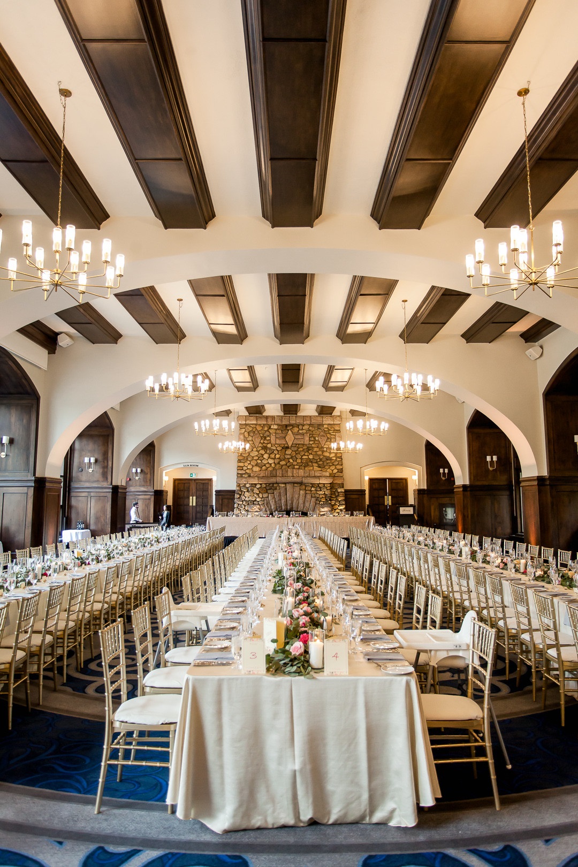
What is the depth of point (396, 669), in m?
3.021
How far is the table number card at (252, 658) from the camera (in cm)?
299.8
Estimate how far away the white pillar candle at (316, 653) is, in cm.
305.3
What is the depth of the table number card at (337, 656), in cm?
298.4
